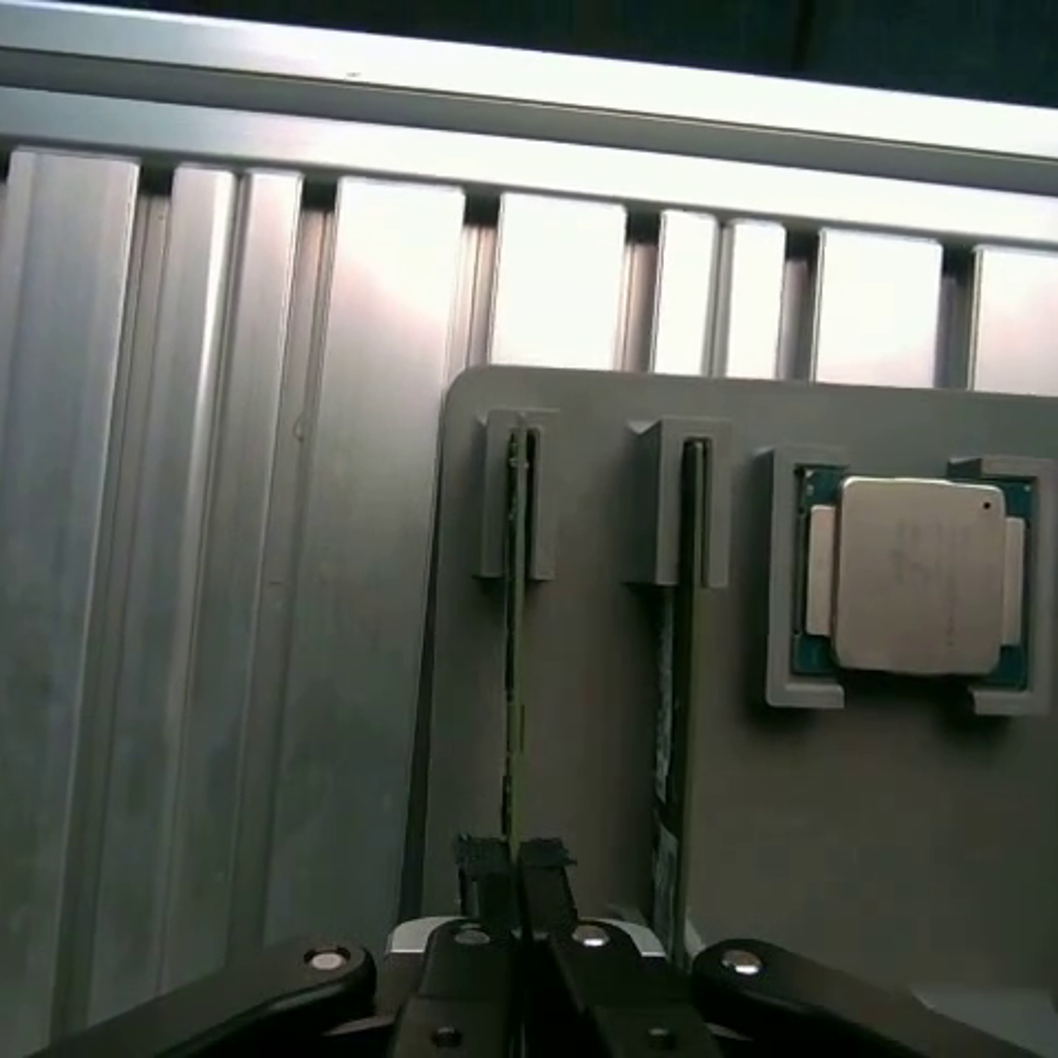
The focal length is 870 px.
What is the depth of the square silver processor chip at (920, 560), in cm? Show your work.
Real size ≈ 4.3 cm
Opposite edges: (916, 673), (924, 479)
Size in the image = sqrt((924 - 916)^2 + (673 - 479)^2) = 194 px
Distance = focal length * real size / size in the image = 870 * 4.3 / 194 = 19.3 cm
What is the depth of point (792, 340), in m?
0.215
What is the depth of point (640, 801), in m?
0.199
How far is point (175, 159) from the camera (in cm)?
21.2
